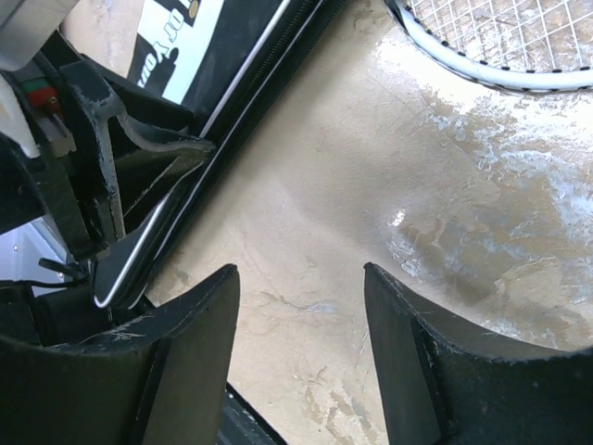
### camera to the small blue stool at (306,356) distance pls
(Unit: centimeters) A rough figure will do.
The camera can't see the small blue stool from here.

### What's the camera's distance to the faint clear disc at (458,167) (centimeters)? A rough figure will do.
I don't see the faint clear disc anywhere in the frame.

### Estimate the distance between the camera and point (158,279). (Unit: centimeters) A rough figure will do.
35cm

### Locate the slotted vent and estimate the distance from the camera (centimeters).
There isn't a slotted vent in this view.

### Camera-to-racket at (482,69) range (centimeters)? A rough figure will do.
17cm

### Which sits further from the lens, point (107,52) or point (249,244)?
point (107,52)

